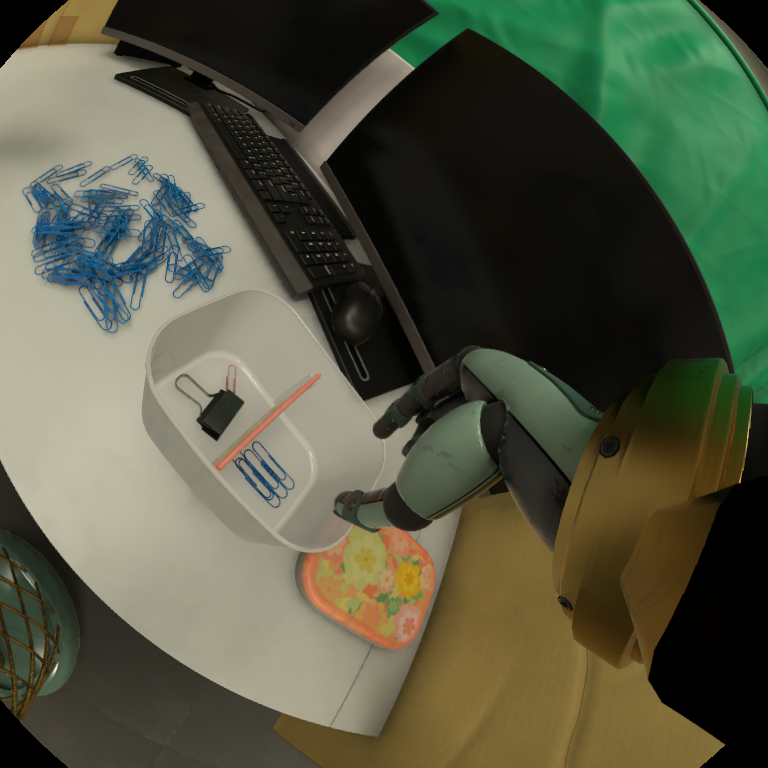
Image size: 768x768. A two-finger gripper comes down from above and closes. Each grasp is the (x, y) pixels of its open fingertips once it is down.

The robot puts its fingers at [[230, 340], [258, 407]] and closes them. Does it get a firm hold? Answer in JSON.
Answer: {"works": false, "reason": "finger_hits_object"}

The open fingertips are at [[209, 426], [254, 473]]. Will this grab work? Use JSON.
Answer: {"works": true}

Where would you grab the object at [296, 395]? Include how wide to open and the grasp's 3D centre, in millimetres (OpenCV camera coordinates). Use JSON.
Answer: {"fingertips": [[233, 414], [251, 470]], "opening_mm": 37, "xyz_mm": [-88, 36, 168]}

